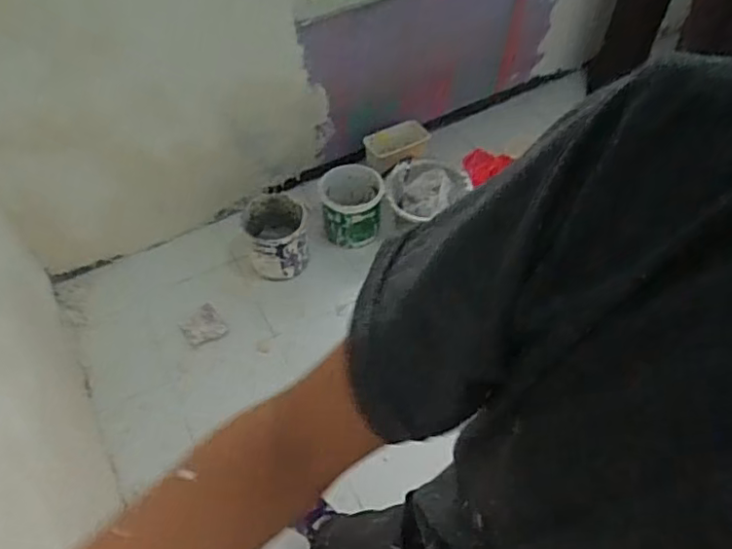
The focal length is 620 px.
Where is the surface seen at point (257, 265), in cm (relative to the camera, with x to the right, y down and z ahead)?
(-33.4, -2.9, 188.3)

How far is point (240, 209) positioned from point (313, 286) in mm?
370

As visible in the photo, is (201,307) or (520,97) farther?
(520,97)

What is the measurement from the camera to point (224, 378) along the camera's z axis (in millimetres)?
1783

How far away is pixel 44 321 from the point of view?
1699 millimetres

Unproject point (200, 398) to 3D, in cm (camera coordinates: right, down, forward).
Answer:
(-47.3, 35.3, 173.8)

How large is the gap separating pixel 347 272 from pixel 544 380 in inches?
61.42

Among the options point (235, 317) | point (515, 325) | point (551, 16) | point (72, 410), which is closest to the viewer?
point (515, 325)

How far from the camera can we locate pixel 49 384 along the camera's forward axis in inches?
65.78

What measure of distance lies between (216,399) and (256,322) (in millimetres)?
255

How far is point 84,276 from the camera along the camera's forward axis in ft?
6.076

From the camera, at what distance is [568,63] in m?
2.655

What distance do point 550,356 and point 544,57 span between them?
7.761ft

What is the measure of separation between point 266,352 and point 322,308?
9.90 inches

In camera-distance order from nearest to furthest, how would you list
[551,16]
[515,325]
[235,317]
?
1. [515,325]
2. [235,317]
3. [551,16]

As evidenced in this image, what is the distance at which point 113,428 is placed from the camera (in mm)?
1673

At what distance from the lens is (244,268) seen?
6.166ft

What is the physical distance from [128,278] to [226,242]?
32.6 cm

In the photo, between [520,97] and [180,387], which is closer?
[180,387]

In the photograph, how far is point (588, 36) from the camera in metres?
2.657

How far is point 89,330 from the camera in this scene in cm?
176.5

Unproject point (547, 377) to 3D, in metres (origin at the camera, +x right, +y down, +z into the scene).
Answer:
(0.119, 0.068, 0.420)

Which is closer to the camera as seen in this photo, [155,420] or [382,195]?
[155,420]
